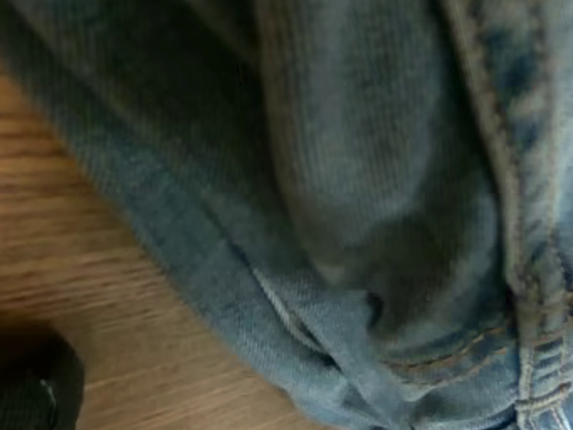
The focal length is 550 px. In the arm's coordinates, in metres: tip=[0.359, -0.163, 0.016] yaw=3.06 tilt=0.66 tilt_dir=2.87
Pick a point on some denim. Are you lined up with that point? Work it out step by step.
Denim: at (249, 39)
Going straight down, the gripper lands at: (307, 329)
Offset right in the image ≈ -0.006 m
Offset up in the image ≈ 0.057 m
Image right, in the arm's axes = (cos(yaw), sin(yaw)) = (cos(3.06), sin(3.06)) = (-0.997, 0.082)
Image up, in the arm's axes = (-sin(yaw), cos(yaw)) = (-0.082, -0.997)
Move = offset right × image right + offset up × image up = -0.006 × (-0.997, 0.082) + 0.057 × (-0.082, -0.997) = (0.001, -0.057) m
Goal = tip + move = (0.359, -0.163) + (0.001, -0.057) = (0.360, -0.220) m
Length of the move = √(0.001² + (-0.057)²) = 0.057 m
Lined up (within 0.02 m)? 0.057 ≥ 0.02, so no
